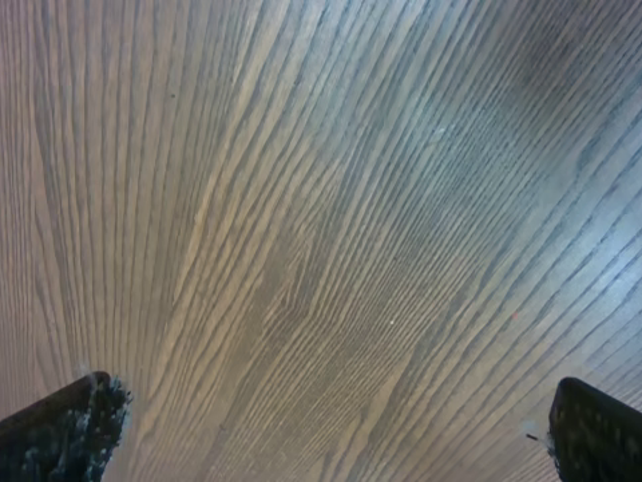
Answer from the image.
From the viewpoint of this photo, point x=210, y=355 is 350 mm away.
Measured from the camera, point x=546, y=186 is 205 mm away.
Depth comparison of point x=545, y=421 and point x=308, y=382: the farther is point x=308, y=382.
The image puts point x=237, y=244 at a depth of 284 mm.
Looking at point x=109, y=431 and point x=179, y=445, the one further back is point x=179, y=445.
